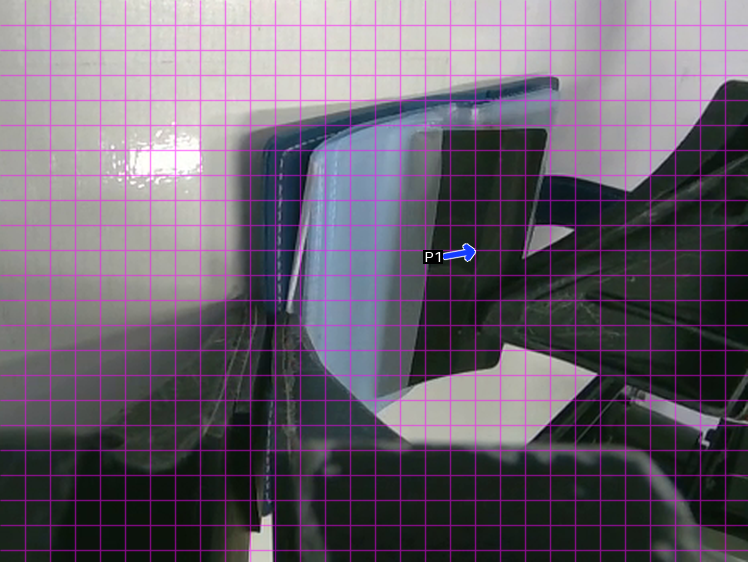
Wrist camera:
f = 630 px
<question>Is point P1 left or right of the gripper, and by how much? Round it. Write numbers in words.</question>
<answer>Right by six centimetres</answer>
